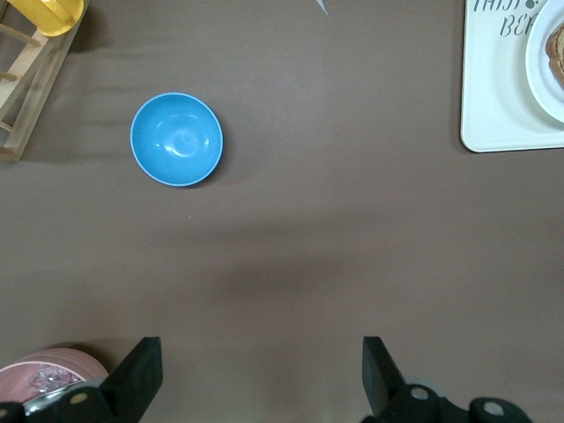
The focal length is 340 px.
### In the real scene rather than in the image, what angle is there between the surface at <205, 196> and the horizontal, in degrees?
0 deg

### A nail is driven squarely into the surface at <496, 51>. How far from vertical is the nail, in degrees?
1 deg

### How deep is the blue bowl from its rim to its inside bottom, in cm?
3.4 cm

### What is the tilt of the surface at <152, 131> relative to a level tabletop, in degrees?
40 deg

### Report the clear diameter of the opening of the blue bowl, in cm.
12.0 cm

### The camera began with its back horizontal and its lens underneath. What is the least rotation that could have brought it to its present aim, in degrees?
11 deg

